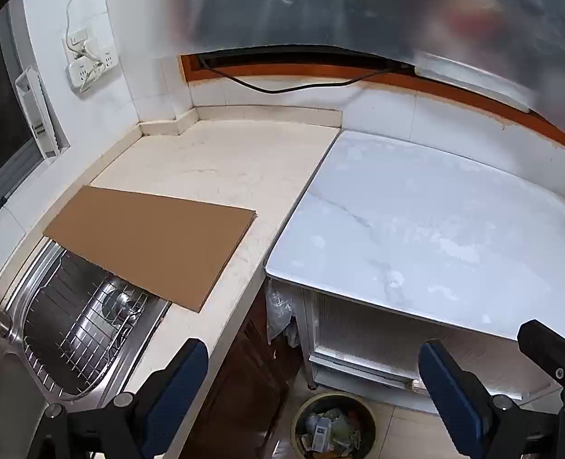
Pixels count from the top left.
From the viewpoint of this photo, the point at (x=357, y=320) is 16.6 inches away.
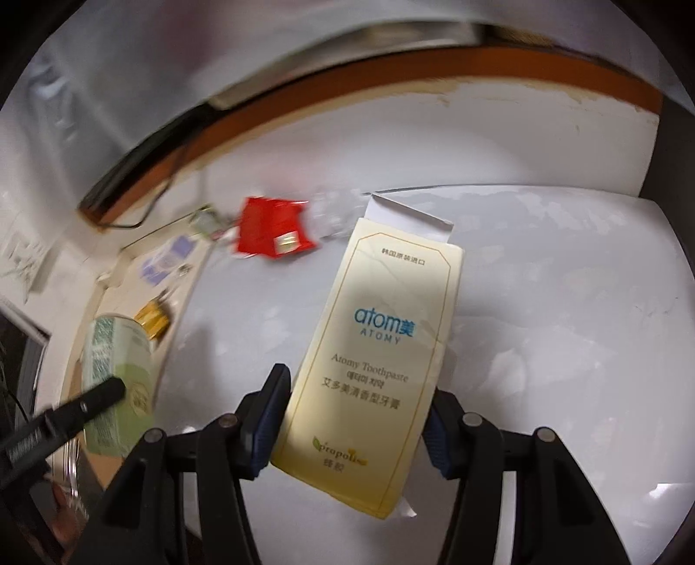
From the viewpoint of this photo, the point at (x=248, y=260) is 12.1 inches away.
